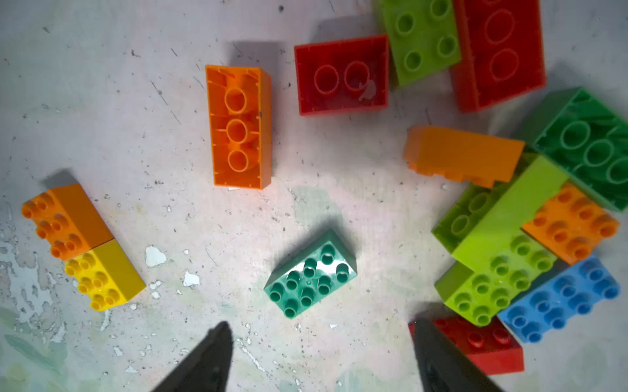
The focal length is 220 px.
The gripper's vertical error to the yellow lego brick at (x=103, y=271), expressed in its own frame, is 41 mm down.
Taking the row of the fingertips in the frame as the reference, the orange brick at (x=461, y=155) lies above it.
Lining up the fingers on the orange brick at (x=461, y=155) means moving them 74 mm right and 57 mm up.
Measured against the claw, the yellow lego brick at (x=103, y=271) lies left.
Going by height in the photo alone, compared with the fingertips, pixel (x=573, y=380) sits lower.
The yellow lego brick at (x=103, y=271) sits 182 mm from the camera.
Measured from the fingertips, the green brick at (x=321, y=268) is 59 mm away.
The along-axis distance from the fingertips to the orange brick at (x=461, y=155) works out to 51 mm.
